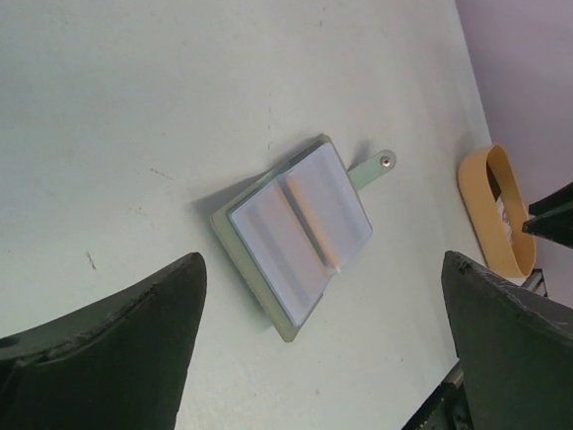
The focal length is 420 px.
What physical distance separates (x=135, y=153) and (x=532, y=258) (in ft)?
1.839

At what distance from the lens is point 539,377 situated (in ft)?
0.251

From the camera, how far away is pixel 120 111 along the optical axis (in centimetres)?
26.5

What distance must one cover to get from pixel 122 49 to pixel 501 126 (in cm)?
64.0

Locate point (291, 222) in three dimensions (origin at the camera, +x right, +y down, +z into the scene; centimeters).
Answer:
(0.5, 0.6, 32.5)

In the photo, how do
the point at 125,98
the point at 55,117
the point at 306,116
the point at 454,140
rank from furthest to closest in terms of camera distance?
the point at 454,140
the point at 306,116
the point at 125,98
the point at 55,117

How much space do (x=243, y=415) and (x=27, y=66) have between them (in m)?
0.243

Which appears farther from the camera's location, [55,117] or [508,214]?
[508,214]

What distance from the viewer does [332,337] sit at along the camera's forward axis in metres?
0.353

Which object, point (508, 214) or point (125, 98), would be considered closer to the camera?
point (125, 98)

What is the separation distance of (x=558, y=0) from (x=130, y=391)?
2.503ft

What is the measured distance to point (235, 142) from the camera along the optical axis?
31.7 cm

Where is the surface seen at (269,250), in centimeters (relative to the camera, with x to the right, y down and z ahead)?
(-1.1, 2.5, 29.9)

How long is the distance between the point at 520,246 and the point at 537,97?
0.820 feet

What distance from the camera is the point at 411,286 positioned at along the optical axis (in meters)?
0.441

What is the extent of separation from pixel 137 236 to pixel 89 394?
18.8 centimetres

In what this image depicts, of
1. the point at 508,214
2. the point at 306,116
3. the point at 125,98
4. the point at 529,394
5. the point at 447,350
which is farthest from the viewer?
the point at 508,214

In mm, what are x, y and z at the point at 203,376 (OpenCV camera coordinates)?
(-51, 101, 273)

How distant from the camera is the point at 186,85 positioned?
0.298 m

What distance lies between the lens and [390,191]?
0.442 m

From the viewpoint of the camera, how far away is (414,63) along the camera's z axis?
0.523 metres

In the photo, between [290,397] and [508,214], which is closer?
[290,397]

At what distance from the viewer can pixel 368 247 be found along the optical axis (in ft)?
1.318
